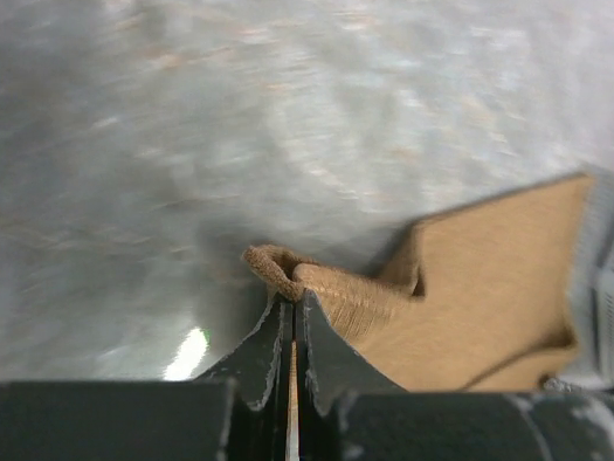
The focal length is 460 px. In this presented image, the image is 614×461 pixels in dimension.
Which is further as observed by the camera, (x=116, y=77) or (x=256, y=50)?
(x=256, y=50)

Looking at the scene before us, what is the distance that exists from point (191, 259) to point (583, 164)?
43.0cm

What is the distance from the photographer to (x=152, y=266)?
0.474 ft

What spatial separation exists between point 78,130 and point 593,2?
0.430 meters

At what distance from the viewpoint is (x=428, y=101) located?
0.238 meters

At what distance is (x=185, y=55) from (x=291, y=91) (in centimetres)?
4.5

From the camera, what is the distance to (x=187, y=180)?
148 mm

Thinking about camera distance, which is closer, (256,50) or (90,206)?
(90,206)

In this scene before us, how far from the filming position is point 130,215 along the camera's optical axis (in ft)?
0.449

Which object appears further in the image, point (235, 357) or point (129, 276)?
point (129, 276)

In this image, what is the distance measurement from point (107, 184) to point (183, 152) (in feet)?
0.086

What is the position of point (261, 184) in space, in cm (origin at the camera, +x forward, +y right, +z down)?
(17.0, -1.7, -1.7)

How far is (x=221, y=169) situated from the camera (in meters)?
0.157

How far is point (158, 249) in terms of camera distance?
0.476 feet

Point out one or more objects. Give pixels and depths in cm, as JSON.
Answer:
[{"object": "napkin", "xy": [481, 301], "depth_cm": 32.7}]

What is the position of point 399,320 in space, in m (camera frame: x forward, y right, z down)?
(0.252, 0.051, 0.049)

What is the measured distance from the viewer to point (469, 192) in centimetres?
28.9

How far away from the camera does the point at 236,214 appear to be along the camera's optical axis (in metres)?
0.165
